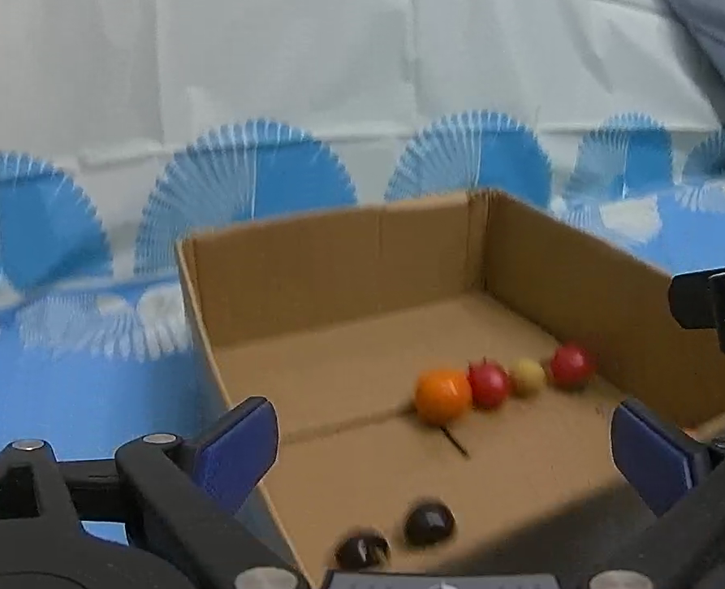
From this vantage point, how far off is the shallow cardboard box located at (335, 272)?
Approx. 50.9 cm.
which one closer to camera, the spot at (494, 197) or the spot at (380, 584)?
The spot at (380, 584).
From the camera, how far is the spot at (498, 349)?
Approx. 47.7 cm.
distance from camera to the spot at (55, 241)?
Approx. 59.8 cm.
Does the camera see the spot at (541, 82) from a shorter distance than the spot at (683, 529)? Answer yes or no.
No.
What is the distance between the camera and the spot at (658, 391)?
Approx. 38.2 cm.
